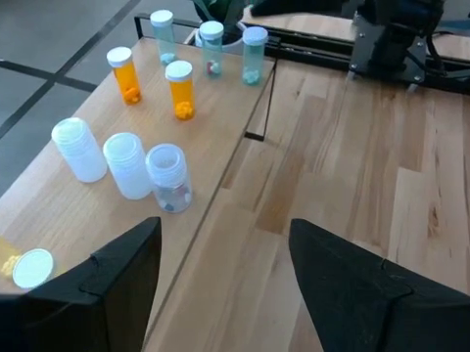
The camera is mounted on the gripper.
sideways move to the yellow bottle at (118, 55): 0.10m to the left
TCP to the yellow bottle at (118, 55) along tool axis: 0.26m
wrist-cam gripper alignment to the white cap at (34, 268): 0.12m to the left / 0.07m down
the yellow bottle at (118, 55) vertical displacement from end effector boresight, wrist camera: 0.06m up
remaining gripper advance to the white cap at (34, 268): 0.07m
